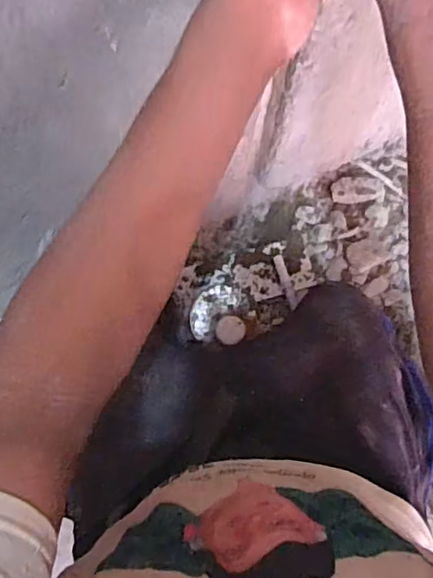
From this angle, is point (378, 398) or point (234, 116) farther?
point (378, 398)

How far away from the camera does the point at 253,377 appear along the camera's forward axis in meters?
0.712

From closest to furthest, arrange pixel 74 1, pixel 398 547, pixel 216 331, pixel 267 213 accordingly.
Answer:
pixel 398 547 → pixel 74 1 → pixel 216 331 → pixel 267 213

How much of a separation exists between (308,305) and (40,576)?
1.874 ft

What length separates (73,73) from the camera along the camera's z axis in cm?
52.7

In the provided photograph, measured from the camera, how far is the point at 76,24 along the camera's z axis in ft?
1.567

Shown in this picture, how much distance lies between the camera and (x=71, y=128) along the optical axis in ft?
1.946

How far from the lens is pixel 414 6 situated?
328 millimetres

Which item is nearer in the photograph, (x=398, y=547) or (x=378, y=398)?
(x=398, y=547)

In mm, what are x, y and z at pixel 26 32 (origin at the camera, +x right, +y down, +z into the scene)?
(-138, -185, 465)

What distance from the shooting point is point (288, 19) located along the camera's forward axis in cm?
35.6

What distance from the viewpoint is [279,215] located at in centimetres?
100.2

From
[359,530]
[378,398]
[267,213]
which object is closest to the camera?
[359,530]

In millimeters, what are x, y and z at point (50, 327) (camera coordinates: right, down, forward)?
(-97, 23, 349)

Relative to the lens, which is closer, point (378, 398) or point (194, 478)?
point (194, 478)

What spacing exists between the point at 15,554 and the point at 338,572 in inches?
6.61

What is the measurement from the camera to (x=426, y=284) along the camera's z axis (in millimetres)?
378

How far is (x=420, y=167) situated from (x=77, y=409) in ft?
0.820

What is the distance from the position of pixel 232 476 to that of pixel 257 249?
1.734 feet

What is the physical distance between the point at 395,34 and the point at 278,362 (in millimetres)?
450

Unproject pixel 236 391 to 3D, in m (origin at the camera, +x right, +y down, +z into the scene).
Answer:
(0.024, 0.124, 0.699)

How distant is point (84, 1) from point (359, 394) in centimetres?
47.8

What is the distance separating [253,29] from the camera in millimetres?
345
